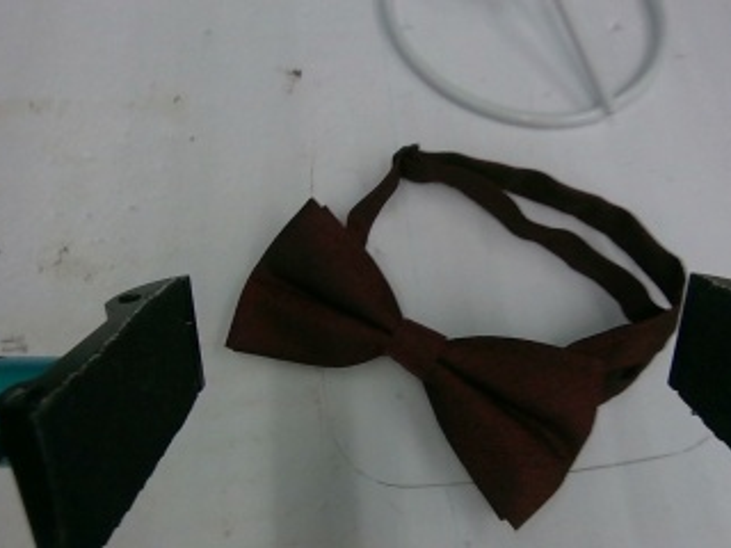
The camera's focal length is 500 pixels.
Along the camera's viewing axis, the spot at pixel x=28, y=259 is 7.0 in out.
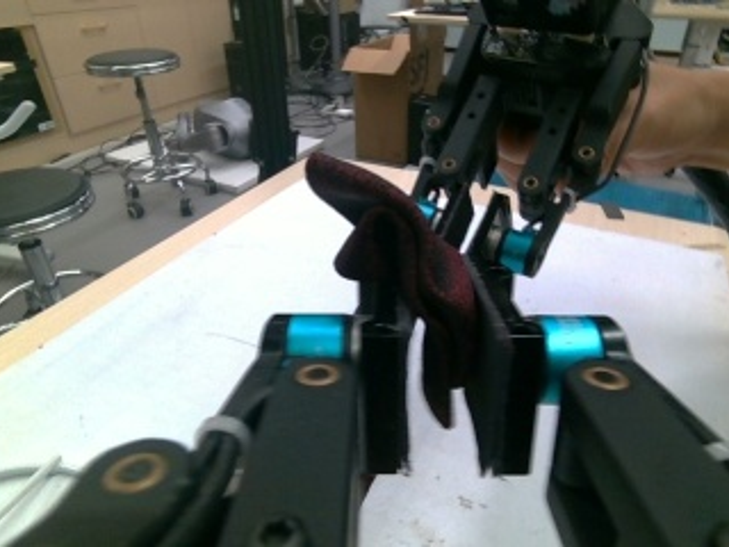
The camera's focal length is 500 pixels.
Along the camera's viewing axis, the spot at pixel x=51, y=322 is 17.7 in out.
